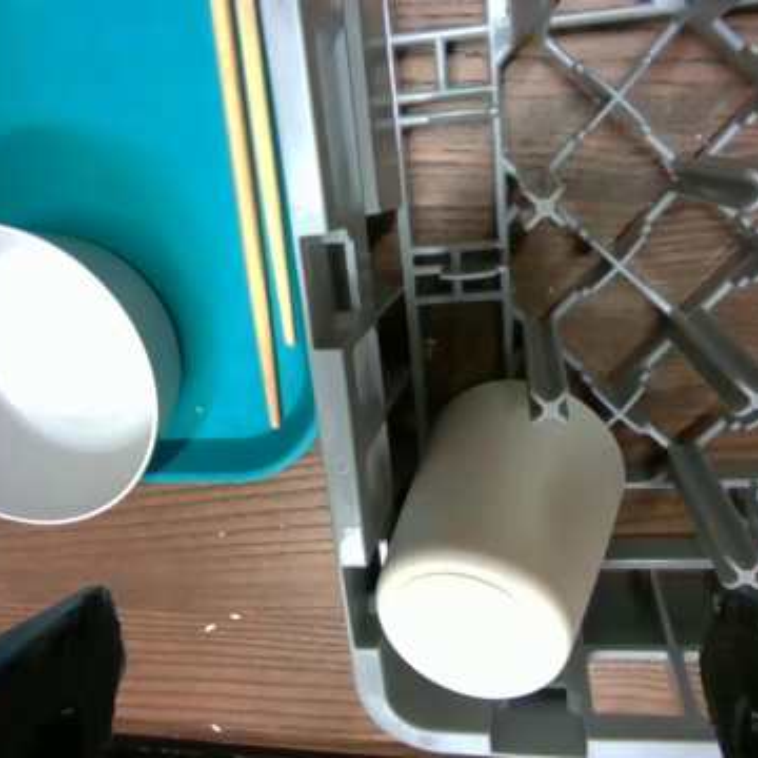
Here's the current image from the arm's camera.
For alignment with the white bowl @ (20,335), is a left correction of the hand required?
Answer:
yes
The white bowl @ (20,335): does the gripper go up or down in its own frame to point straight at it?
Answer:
down
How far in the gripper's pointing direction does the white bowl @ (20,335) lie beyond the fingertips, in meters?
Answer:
0.203 m
